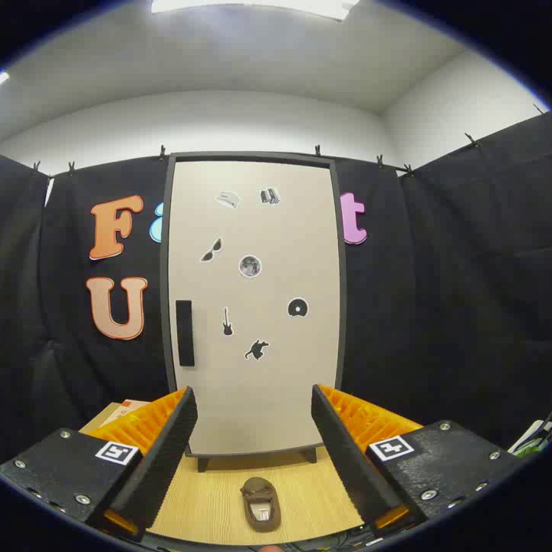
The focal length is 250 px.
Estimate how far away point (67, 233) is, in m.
0.926
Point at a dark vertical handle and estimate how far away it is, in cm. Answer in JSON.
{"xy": [185, 333], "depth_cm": 44.6}
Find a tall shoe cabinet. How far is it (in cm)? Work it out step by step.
Location: (255, 307)
Endpoints: (173, 308), (341, 303)
Size in the image = √((341 - 173)² + (308 - 303)²) = 168 px
Real size ≈ 32.7 cm
Depth = focal length · real size / size in the image = 250 · 32.7 / 168 = 48.7 cm
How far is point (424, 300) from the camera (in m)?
0.971
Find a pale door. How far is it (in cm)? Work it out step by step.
Location: (282, 383)
Endpoints: (175, 307), (340, 307)
Size in the image = 340 - 175 = 165 px
Real size ≈ 32.2 cm
Depth = focal length · real size / size in the image = 250 · 32.2 / 165 = 48.8 cm
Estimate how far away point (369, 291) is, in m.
1.107
